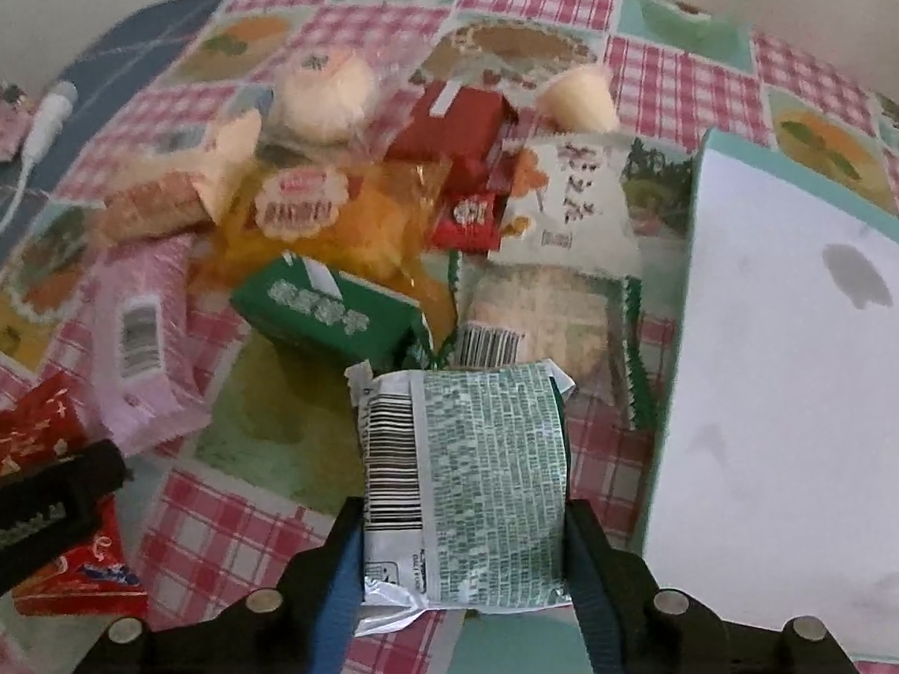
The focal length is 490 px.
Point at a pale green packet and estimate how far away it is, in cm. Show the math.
Position in the image: (468, 453)
Opposite edges: (463, 371), (466, 607)
Apparent size = sqrt((466 - 463)**2 + (607 - 371)**2) = 236 px
Physical size ~ 5.8 cm
Distance = focal length * physical size / apparent size = 490 * 5.8 / 236 = 12.0 cm
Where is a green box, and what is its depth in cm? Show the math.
Position in the image: (305, 304)
Opposite edges: (323, 354), (352, 275)
Apparent size = sqrt((352 - 323)**2 + (354 - 275)**2) = 84 px
Physical size ~ 2.7 cm
Distance = focal length * physical size / apparent size = 490 * 2.7 / 84 = 15.8 cm
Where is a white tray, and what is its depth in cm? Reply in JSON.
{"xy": [853, 464], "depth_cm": 16.1}
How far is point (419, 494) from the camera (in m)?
0.11
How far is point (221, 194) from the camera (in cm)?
19.1
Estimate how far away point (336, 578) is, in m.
0.08
